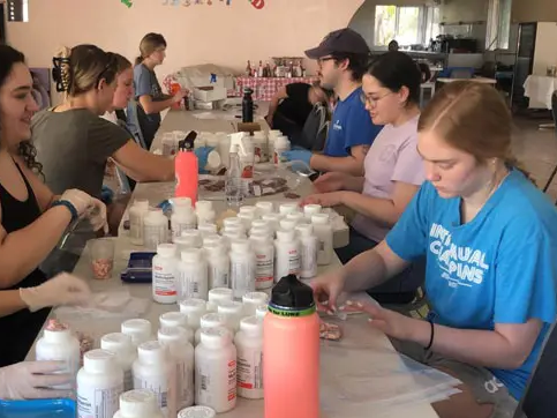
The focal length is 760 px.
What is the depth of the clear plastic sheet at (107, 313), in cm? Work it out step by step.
Opposite edges: (53, 315), (150, 301)
True span: about 22.1 cm
Span in pixels = sqrt((150 - 53)^2 + (315 - 301)^2) = 98 px
Distance = focal length * true span / span in pixels = 760 * 22.1 / 98 = 171.4 cm
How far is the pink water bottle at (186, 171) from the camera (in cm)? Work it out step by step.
Opposite edges: (193, 130), (193, 204)
True span: about 26.6 cm
Span in pixels = 204 - 130 = 74 px
Distance = focal length * true span / span in pixels = 760 * 26.6 / 74 = 273.2 cm
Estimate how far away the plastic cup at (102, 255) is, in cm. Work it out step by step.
Opposite edges: (103, 237), (102, 279)
True span: about 11.0 cm
Span in pixels = sqrt((103 - 102)^2 + (279 - 237)^2) = 42 px
Distance = focal length * true span / span in pixels = 760 * 11.0 / 42 = 199.0 cm
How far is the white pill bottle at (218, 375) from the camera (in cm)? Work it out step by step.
Opposite edges: (216, 326), (216, 412)
True span: about 13.9 cm
Span in pixels = 412 - 326 = 86 px
Distance = focal length * true span / span in pixels = 760 * 13.9 / 86 = 122.8 cm
